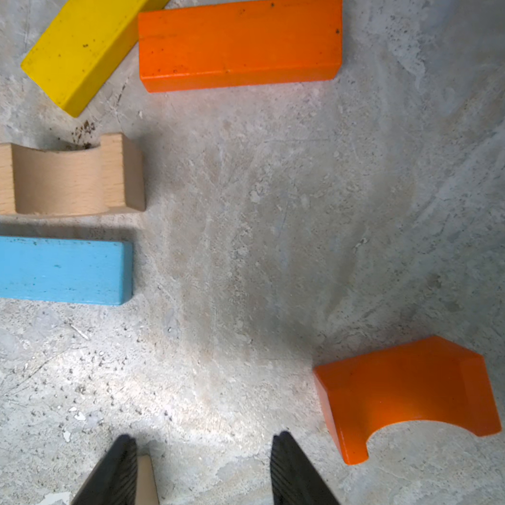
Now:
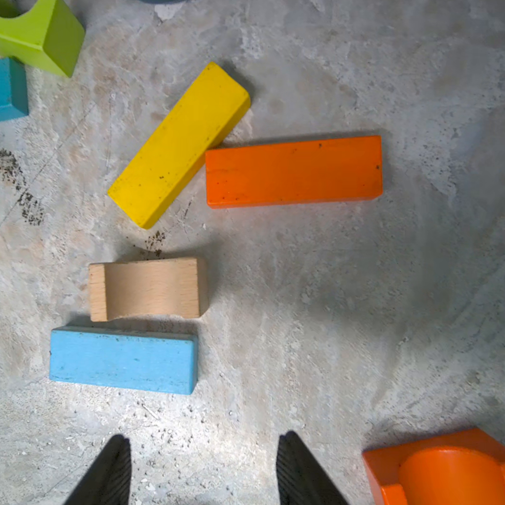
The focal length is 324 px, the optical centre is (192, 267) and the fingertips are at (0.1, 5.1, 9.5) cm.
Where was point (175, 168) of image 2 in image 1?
[101, 34]
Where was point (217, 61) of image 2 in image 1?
out of view
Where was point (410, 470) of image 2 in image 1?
[364, 384]
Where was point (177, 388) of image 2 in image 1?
[105, 297]
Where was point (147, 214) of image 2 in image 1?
[68, 92]
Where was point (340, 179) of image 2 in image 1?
[295, 46]
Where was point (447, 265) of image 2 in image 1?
[411, 155]
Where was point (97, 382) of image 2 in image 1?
[12, 294]
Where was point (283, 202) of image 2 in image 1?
[231, 81]
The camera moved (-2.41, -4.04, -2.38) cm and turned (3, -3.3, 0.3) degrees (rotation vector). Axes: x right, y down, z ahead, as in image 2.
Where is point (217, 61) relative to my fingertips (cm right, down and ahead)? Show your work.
Match in image 1: out of view, so can't triangulate
Depth ≈ 19.1 cm
Right of the camera ≈ 1.5 cm
Down from the camera ≈ -11.3 cm
Offset = (right, down, depth) - fingertips = (1.5, -11.3, 19.1) - (0.1, 5.1, 9.5) = (1.4, -16.4, 9.6) cm
Between the fingers? no
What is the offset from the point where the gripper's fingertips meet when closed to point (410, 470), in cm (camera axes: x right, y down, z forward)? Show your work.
Match in image 1: (364, 384)
Lens distortion: small, but non-square pixels can throw off triangulation
Depth ≈ 15.9 cm
Right of the camera ≈ 10.7 cm
Down from the camera ≈ 9.3 cm
Offset = (right, down, depth) - fingertips = (10.7, 9.3, 15.9) - (0.1, 5.1, 9.5) = (10.6, 4.2, 6.4) cm
Between the fingers? no
